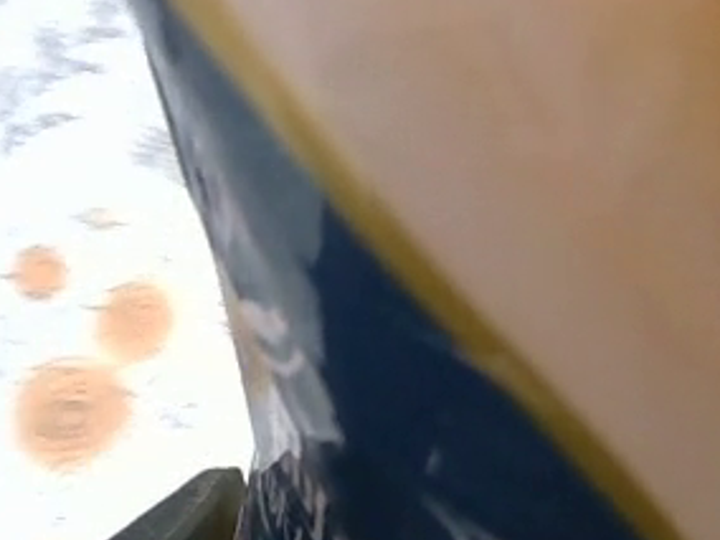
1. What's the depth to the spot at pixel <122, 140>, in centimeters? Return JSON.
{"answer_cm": 39.5}
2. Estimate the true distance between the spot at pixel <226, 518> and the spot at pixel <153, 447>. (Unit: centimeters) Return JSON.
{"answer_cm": 21.9}
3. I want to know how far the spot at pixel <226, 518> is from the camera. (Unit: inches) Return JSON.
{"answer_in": 5.3}
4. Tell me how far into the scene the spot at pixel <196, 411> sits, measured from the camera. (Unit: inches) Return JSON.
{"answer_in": 13.9}
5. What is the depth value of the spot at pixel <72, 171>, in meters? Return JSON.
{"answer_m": 0.387}
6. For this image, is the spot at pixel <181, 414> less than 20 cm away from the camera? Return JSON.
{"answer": false}
